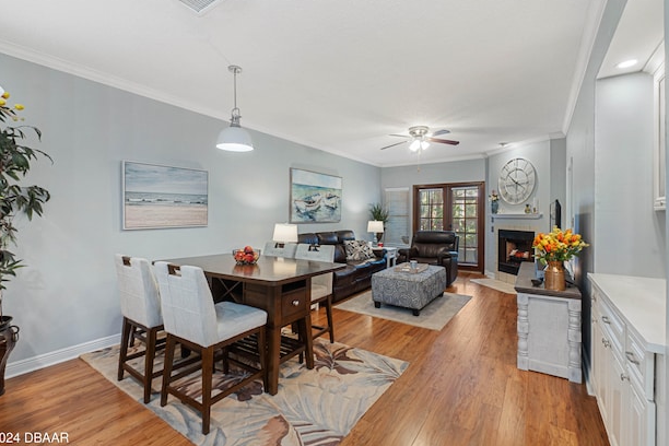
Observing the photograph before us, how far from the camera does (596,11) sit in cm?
208

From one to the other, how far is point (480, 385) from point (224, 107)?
396 cm

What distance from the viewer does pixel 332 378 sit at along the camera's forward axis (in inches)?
98.6

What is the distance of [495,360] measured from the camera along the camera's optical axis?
286 centimetres

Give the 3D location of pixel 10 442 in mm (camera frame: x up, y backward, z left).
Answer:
(-1279, -1799, 1891)

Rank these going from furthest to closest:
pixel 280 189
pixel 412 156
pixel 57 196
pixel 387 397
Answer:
pixel 412 156 > pixel 280 189 > pixel 57 196 > pixel 387 397

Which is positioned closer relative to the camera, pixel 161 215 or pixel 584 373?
pixel 584 373

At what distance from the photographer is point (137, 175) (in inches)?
127

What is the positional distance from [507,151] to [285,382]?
5996 mm

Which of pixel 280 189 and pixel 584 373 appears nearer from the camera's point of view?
pixel 584 373

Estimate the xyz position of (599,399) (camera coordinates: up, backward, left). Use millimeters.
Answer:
(-1110, -1995, -1664)

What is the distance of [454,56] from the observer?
2.69 metres

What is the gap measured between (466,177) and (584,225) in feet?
15.4

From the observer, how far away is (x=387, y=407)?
84.5 inches

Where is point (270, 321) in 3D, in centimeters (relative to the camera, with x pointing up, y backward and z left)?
(-73, -231, 47)

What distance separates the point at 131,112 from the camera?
322cm

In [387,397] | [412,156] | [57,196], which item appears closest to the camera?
[387,397]

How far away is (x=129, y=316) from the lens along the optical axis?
2.37 m

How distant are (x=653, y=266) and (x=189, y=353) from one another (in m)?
3.60

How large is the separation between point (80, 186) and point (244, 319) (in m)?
2.12

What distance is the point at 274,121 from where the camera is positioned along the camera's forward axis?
4.52 metres

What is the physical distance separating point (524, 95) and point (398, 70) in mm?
1686

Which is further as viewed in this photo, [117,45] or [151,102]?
[151,102]
